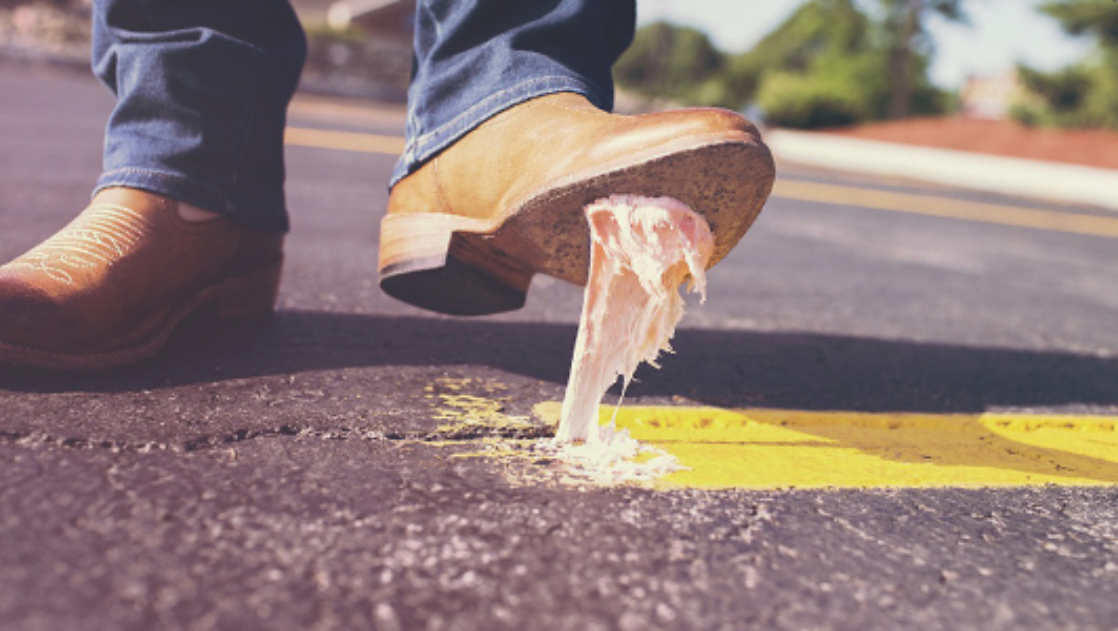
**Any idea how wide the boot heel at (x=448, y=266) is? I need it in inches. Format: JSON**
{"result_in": 3}

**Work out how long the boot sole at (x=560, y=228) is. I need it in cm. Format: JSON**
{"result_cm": 27}

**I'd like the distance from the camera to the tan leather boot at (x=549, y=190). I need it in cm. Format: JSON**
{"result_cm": 84}

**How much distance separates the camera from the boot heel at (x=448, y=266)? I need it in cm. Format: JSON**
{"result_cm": 93}

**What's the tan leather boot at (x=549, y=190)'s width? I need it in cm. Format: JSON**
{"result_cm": 13}

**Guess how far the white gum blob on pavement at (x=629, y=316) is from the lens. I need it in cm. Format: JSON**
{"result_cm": 86}

